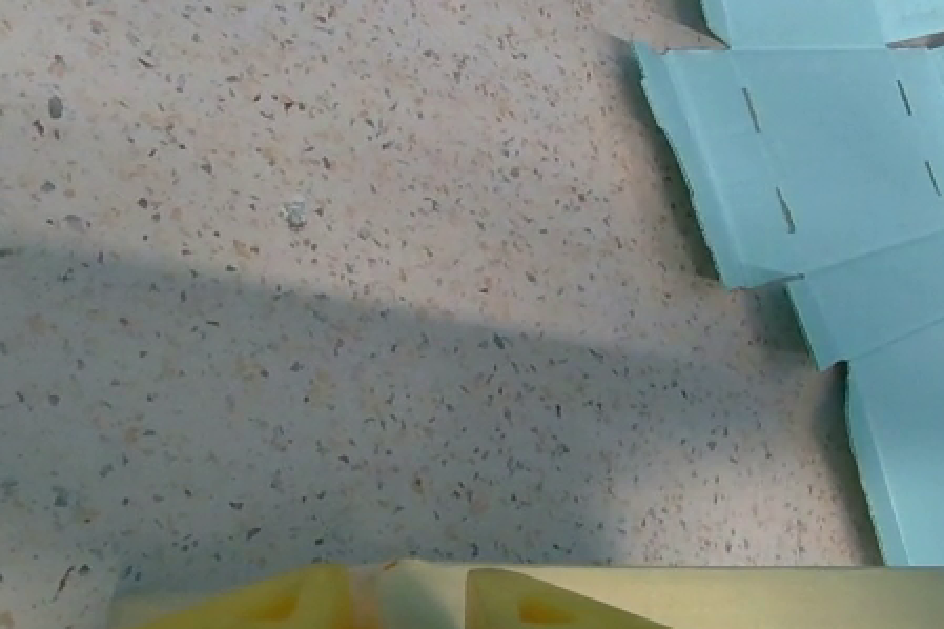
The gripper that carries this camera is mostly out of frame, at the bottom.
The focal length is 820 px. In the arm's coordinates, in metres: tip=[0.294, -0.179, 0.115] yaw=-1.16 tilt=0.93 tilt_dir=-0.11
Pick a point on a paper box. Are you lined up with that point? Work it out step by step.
Paper box: pixel (858, 154)
Spot straight below the gripper: (406, 611)
Gap right in the picture ≈ 0.319 m
Gap up in the picture ≈ 0.193 m
Picture right, in the arm's axes = (cos(yaw), sin(yaw)) = (cos(-1.16), sin(-1.16)) = (0.399, -0.917)
Picture up, in the arm's axes = (-sin(yaw), cos(yaw)) = (0.917, 0.399)
Move = gap right × picture right + gap up × picture up = 0.319 × (0.399, -0.917) + 0.193 × (0.917, 0.399) = (0.304, -0.216) m
New position = tip + move = (0.294, -0.179) + (0.304, -0.216) = (0.598, -0.395) m
Distance to move = √(0.304² + (-0.216)²) = 0.373 m
Lined up (within 0.02 m)? 0.373 ≥ 0.02, so no
